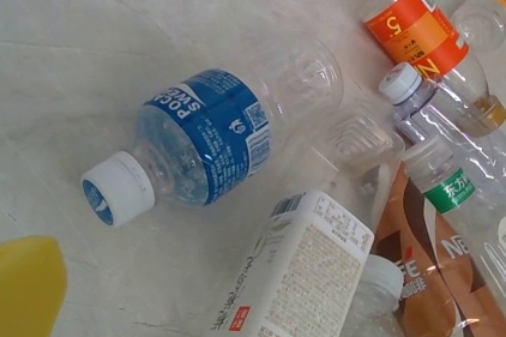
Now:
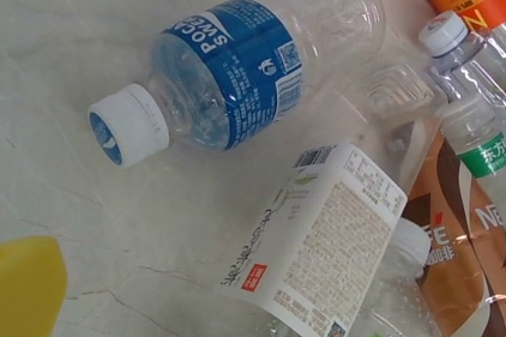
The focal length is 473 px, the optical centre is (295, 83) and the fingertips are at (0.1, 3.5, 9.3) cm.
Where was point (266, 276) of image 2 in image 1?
[250, 316]
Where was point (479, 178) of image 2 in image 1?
[444, 212]
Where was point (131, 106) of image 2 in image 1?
[119, 171]
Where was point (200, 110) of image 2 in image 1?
[183, 172]
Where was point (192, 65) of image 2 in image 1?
[172, 131]
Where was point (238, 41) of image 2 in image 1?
[209, 106]
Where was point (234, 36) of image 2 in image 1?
[206, 102]
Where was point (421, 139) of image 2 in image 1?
[386, 181]
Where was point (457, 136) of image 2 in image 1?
[420, 175]
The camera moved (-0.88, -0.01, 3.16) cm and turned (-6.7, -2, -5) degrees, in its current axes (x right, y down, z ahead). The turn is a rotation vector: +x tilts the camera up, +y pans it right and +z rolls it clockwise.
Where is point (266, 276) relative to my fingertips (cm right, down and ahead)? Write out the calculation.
In image 1: (250, 316)
Lens distortion: small
Without the rotation = (250, 316) rotated by (6.7, 2, 5) degrees = (252, 246)
Parallax in y = 246 − 276 = -30 px
Pixels from centre = 246 − 83 = 163 px
Depth = (focal length × move down − pixels from centre × move ahead) ÷ parallax = (473 × (-0.01) − 163 × 3.16) ÷ (-30) = (-4.73 − 515.08) ÷ (-30) = -519.81 ÷ (-30) = 17.3 cm
Right of the camera = (x − centre x) × depth ÷ focal length = (266 − 295) × 17.3 ÷ 473 = -1.1 cm
Down from the camera = (y − centre y) × depth ÷ focal length = (276 − 83) × 17.3 ÷ 473 = 7.1 cm
From the fingertips = (right, down, depth) − fingertips = (-1.1, 7.1, 17.3) − (0.1, 3.5, 9.3) = (-1.2, 3.6, 8.0) cm
Would the fingertips close on that exact spot? no
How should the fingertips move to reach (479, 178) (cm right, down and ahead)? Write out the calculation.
In image 1: (444, 212)
Lens distortion: small
Without the rotation = (444, 212) rotated by (6.7, 2, 5) degrees = (449, 168)
Parallax in x = 449 − 479 = -30 px
Pixels from centre = 449 − 295 = 154 px
Depth = (focal length × move right − pixels from centre × move ahead) ÷ parallax = (473 × (-0.88) − 154 × 3.16) ÷ (-30) = (-416.24 − 486.64) ÷ (-30) = -902.88 ÷ (-30) = 30.1 cm
Right of the camera = (x − centre x) × depth ÷ focal length = (479 − 295) × 30.1 ÷ 473 = 11.7 cm
Down from the camera = (y − centre y) × depth ÷ focal length = (178 − 83) × 30.1 ÷ 473 = 6.0 cm
From the fingertips = (right, down, depth) − fingertips = (11.7, 6.0, 30.1) − (0.1, 3.5, 9.3) = (11.6, 2.5, 20.8) cm
Would the fingertips close on that exact spot? no
